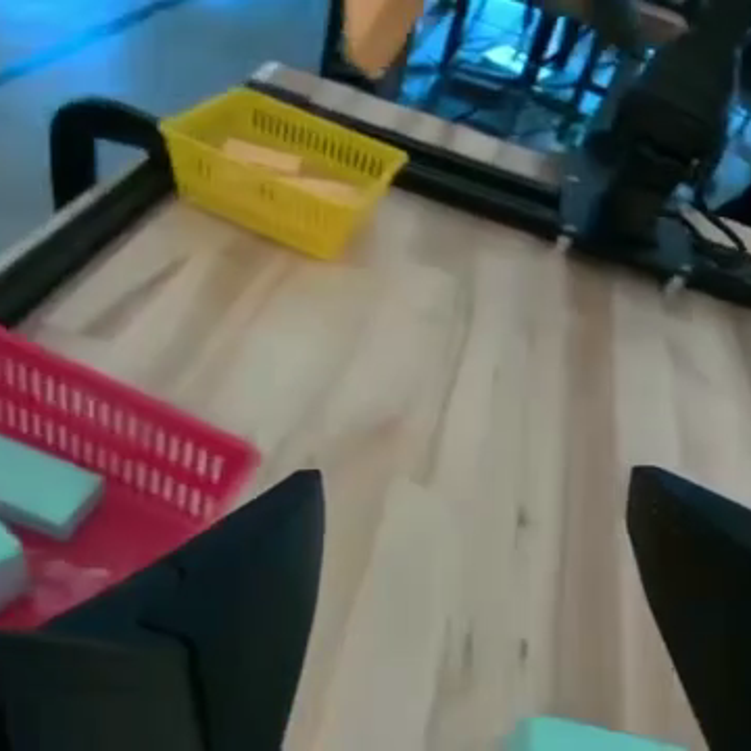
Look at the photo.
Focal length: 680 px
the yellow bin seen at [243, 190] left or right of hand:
Left
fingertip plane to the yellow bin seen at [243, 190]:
40.0 centimetres
